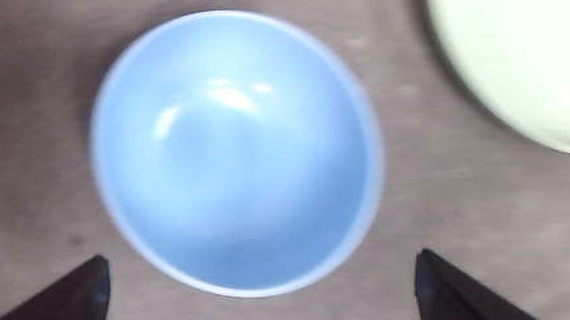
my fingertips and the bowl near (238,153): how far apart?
0.196 meters.
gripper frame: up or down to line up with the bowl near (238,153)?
Down.
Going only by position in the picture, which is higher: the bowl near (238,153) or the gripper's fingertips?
The bowl near (238,153).
